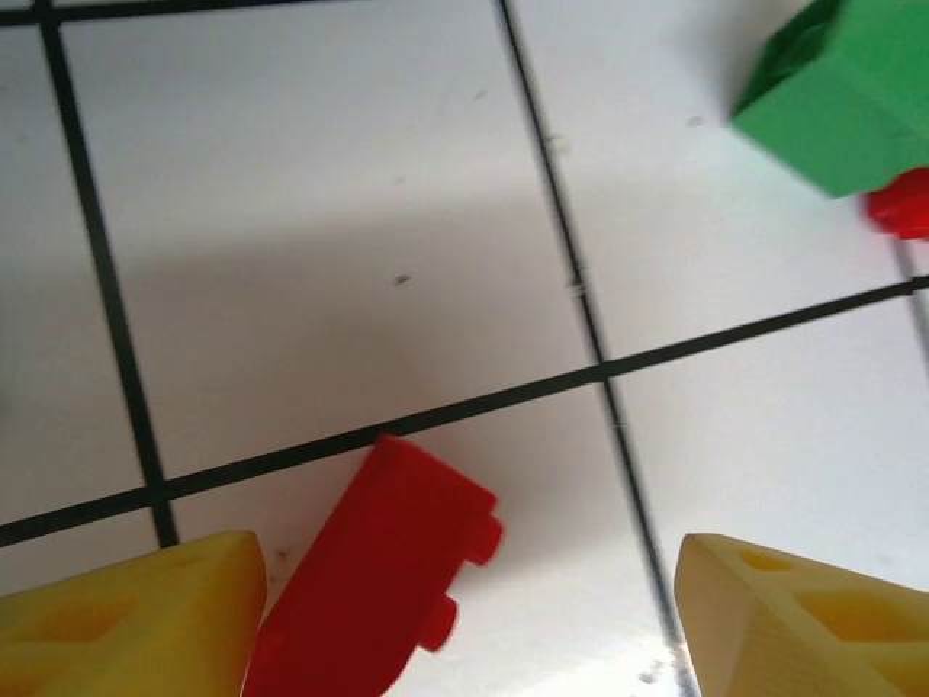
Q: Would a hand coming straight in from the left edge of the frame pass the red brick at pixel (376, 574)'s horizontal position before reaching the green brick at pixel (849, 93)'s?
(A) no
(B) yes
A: B
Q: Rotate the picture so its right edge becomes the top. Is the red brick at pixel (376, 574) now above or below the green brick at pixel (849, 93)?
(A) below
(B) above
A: A
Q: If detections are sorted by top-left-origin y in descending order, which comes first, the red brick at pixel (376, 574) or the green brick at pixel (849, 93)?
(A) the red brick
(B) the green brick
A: A
